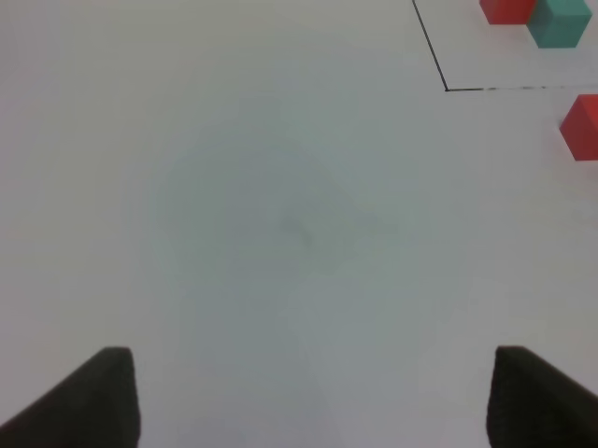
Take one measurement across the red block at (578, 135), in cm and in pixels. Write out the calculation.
True span ≈ 5.0 cm
Edges: (578, 95), (578, 161)
Span in pixels = 161 - 95 = 66 px
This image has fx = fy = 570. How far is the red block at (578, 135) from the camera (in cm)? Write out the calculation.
Depth = focal length * true span / span in pixels = 570 * 5.0 / 66 = 43.2 cm
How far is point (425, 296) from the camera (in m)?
0.369
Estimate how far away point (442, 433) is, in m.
0.318
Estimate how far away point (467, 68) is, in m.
0.501
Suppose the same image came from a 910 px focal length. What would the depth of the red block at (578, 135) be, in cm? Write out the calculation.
Depth = focal length * true span / span in pixels = 910 * 5.0 / 66 = 68.9 cm
